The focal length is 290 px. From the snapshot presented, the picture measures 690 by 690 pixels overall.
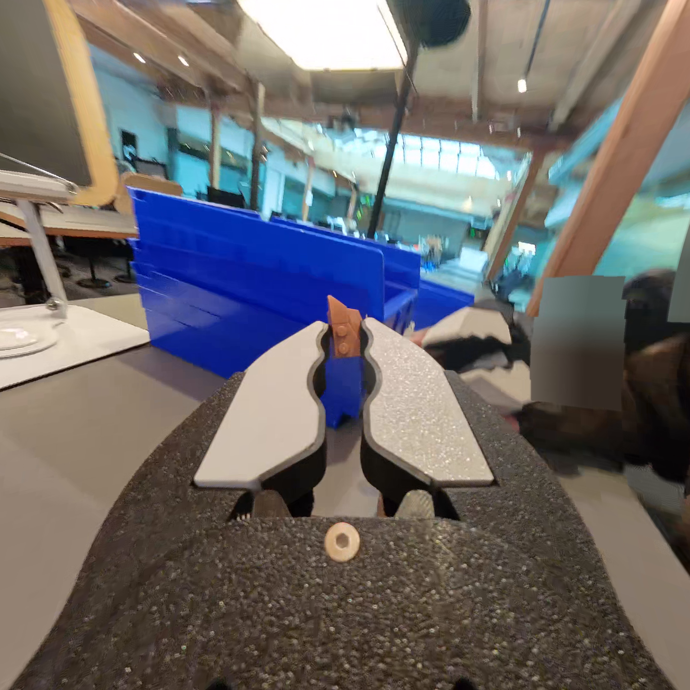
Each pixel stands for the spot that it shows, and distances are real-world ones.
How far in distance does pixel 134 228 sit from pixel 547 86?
18.235 ft

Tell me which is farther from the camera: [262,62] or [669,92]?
[669,92]

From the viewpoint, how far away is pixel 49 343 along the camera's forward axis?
310mm

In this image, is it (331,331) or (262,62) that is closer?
(331,331)

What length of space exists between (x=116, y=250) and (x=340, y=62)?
150.5 centimetres

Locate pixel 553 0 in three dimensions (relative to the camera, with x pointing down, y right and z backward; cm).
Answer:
(-335.8, 203.2, -282.5)

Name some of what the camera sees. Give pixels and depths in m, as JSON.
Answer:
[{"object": "blue bin", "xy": [242, 295], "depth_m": 0.284}, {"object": "grey table", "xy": [93, 410], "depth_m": 0.249}]

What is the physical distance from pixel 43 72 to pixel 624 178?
6.181ft

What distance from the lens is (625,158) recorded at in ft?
4.123

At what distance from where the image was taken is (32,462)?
0.643ft

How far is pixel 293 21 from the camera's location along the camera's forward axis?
54.3cm

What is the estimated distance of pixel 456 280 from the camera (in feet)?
14.057

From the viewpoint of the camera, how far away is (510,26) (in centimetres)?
323.1

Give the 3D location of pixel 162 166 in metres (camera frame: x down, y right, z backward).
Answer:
(-1.360, -1.393, -2.207)

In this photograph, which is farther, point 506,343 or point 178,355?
point 178,355

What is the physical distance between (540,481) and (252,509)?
2.46 inches

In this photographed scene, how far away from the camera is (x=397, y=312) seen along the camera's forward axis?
0.289 meters

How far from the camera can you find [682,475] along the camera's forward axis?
1.035 feet
